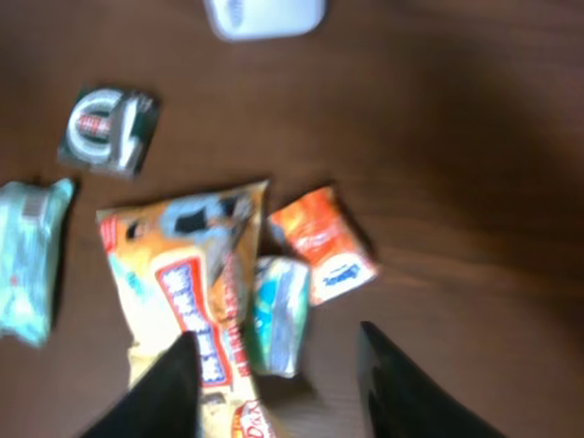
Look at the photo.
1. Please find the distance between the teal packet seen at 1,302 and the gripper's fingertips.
About 10.6 inches straight-line.
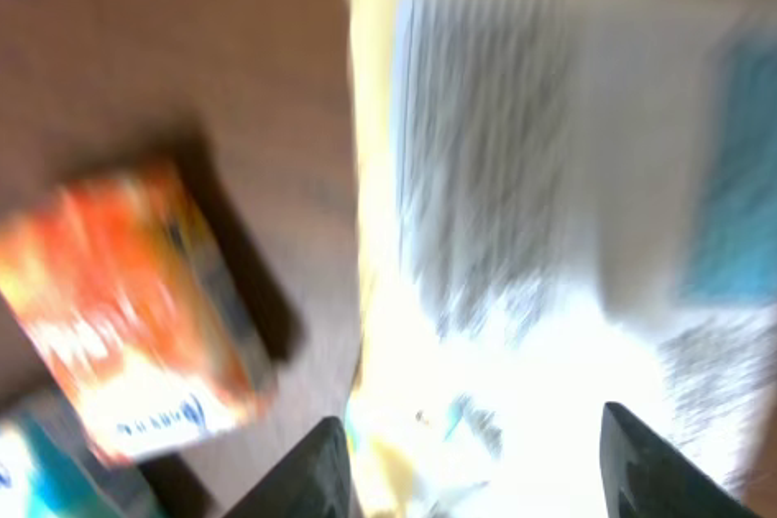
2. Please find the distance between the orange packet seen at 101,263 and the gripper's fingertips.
About 4.1 inches straight-line.
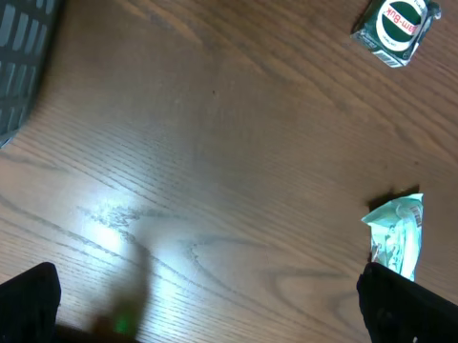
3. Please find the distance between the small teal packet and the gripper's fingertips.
About 14.6 inches straight-line.
